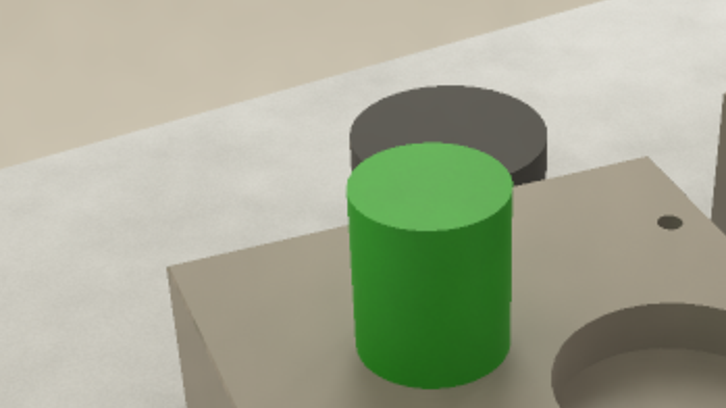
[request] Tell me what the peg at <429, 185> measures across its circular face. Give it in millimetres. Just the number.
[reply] 31
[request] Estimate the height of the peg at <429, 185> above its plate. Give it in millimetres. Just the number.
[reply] 37
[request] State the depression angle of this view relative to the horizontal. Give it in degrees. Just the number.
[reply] 32
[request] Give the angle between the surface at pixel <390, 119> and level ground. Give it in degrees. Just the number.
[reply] 0
